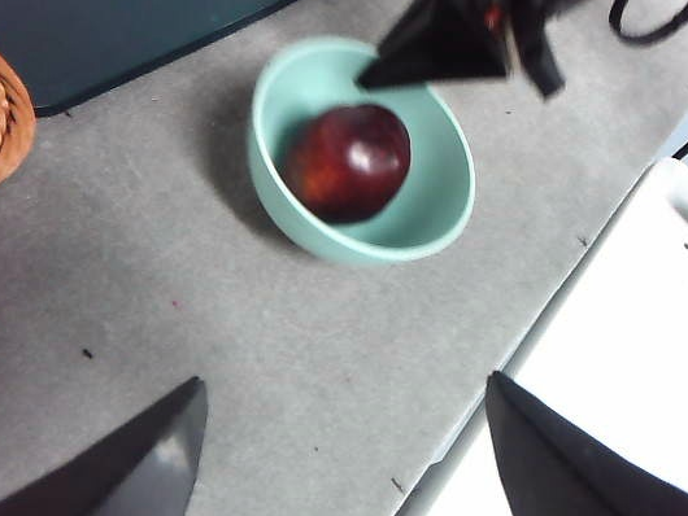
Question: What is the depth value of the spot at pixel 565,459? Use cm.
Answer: 8.6 cm

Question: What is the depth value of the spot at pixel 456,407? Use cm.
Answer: 32.4 cm

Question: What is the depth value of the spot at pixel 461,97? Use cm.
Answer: 41.5 cm

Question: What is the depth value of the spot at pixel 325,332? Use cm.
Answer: 30.9 cm

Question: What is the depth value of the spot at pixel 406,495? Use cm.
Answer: 29.6 cm

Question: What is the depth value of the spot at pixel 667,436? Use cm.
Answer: 37.5 cm

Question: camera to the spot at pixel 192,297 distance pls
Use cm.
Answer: 28.8 cm

